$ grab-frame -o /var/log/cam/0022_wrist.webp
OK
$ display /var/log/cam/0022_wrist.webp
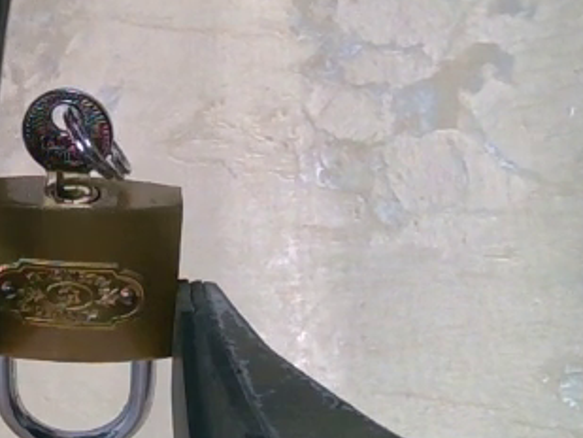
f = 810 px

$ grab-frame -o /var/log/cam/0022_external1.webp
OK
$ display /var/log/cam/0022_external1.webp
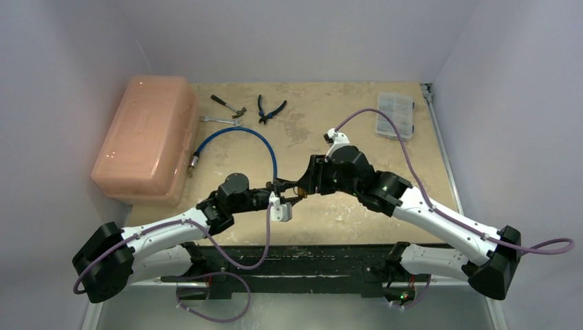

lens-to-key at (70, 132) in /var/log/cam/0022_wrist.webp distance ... 13 centimetres
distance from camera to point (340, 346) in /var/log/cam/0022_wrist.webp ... 31 centimetres
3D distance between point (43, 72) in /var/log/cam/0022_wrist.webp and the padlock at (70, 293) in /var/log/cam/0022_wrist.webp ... 34 centimetres
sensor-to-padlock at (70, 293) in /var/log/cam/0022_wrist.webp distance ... 13 centimetres
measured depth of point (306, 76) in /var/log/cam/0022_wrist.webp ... 36 centimetres
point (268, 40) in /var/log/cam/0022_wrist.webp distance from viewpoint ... 38 centimetres
